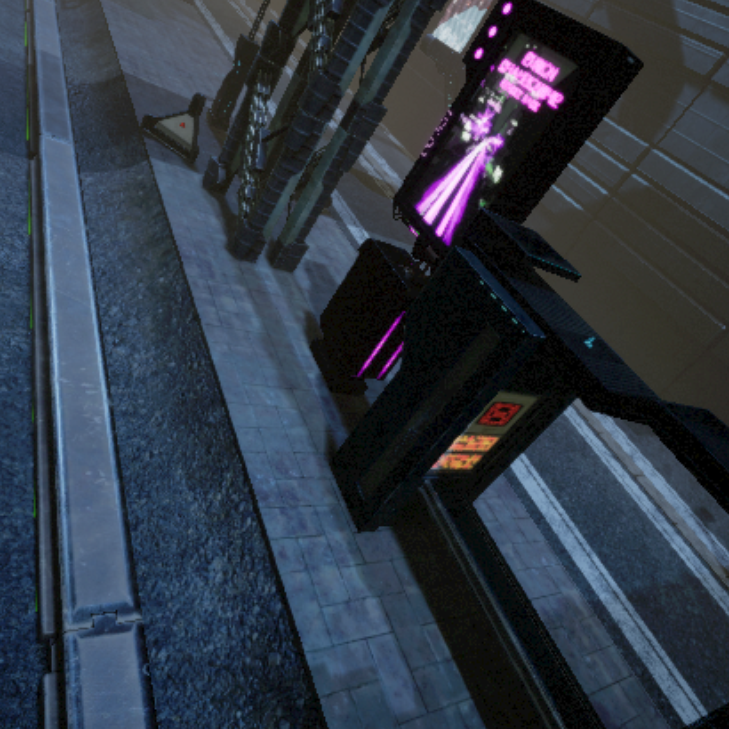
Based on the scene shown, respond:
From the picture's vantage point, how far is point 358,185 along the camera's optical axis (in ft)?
62.0

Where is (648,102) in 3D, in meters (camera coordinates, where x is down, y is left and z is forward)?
(-8.96, -9.64, 18.93)

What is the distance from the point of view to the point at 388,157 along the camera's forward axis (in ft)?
81.0

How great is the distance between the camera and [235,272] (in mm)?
10447

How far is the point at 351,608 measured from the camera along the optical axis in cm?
643

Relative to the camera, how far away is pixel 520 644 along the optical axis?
5956 millimetres

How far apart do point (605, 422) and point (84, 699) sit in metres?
13.0

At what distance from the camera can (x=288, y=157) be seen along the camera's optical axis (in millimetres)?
9755

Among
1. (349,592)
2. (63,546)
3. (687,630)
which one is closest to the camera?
(63,546)

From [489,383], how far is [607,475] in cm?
781

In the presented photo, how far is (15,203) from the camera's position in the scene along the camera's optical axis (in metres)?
10.3

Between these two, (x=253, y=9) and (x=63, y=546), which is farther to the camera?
(x=253, y=9)

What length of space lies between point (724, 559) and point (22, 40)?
22502 mm

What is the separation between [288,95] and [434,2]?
12.8ft

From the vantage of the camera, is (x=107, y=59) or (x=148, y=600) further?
(x=107, y=59)

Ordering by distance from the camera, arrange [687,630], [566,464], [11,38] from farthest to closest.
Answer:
[11,38]
[566,464]
[687,630]

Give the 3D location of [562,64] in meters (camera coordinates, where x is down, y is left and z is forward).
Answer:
(-3.62, -2.39, 6.67)

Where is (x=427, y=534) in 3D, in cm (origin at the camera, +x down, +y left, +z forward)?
(232, -87, 799)

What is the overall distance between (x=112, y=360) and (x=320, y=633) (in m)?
5.13

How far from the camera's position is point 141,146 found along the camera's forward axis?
41.5 feet

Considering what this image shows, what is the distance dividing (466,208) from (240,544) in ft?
16.9

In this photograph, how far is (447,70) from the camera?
2351 cm
